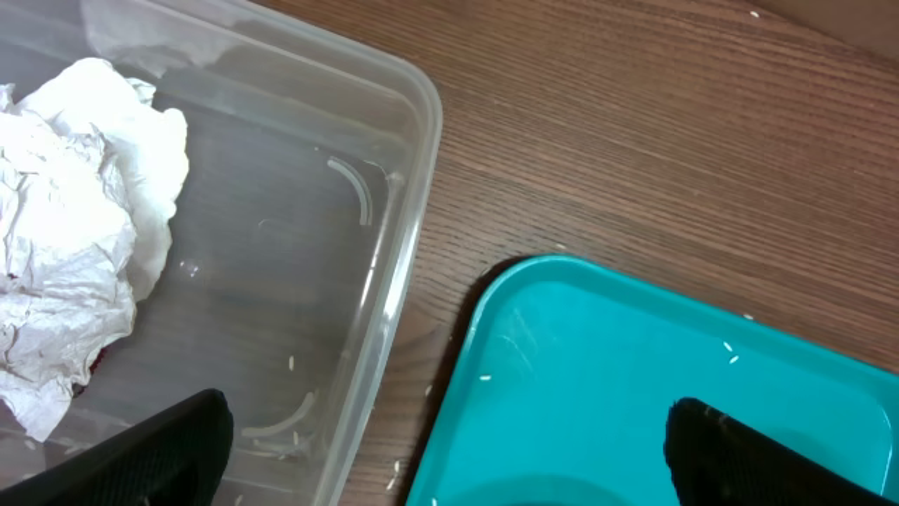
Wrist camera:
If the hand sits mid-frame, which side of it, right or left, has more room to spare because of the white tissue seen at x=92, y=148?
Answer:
Right.
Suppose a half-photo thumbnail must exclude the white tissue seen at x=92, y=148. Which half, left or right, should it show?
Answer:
Right.
